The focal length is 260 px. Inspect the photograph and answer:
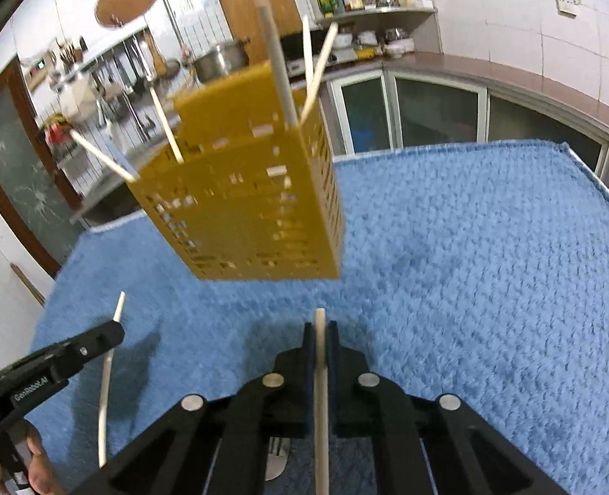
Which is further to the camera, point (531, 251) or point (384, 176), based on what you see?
point (384, 176)

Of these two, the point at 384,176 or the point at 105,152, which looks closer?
the point at 384,176

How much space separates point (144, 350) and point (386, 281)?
0.237 meters

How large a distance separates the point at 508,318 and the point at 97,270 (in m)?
0.546

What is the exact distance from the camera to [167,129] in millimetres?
210

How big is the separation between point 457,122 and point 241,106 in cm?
103.4

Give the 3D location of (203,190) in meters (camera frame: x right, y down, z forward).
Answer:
(-0.069, -0.039, 0.168)

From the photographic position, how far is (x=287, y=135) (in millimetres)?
132

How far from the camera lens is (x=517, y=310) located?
0.144 metres

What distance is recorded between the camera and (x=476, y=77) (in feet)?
2.029

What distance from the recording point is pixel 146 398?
0.174 m

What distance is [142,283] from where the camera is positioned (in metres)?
0.283

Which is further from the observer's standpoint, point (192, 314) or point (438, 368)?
point (192, 314)

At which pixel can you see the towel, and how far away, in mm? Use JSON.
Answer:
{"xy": [488, 279], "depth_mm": 170}

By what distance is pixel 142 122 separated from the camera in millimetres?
1049

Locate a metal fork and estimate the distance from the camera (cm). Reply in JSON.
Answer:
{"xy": [275, 458], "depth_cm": 12.5}

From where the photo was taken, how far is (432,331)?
0.159m

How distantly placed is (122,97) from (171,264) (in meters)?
1.238

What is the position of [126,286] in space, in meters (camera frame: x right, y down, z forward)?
(-0.238, 0.048, 0.290)
